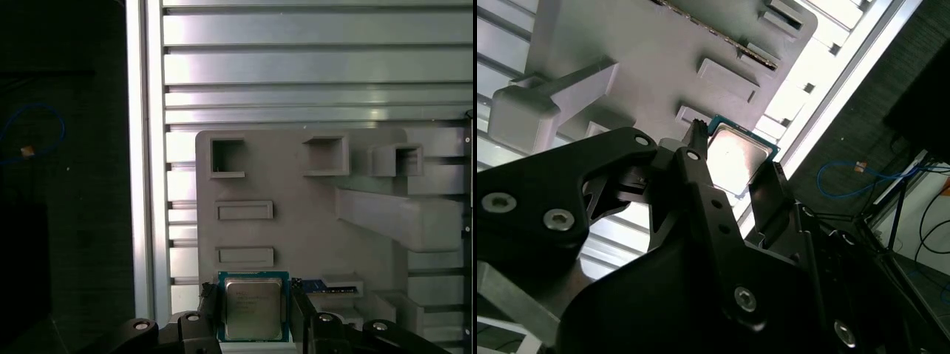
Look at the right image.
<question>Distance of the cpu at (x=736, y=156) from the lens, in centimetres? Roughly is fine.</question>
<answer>15 centimetres</answer>
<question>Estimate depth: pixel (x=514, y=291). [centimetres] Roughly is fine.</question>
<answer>6 centimetres</answer>
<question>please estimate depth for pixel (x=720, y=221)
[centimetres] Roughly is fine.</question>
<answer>8 centimetres</answer>
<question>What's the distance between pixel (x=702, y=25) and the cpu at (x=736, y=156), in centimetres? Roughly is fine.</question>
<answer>15 centimetres</answer>
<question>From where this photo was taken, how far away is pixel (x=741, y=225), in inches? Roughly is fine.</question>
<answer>14 inches</answer>
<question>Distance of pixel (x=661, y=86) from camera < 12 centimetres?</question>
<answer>no</answer>
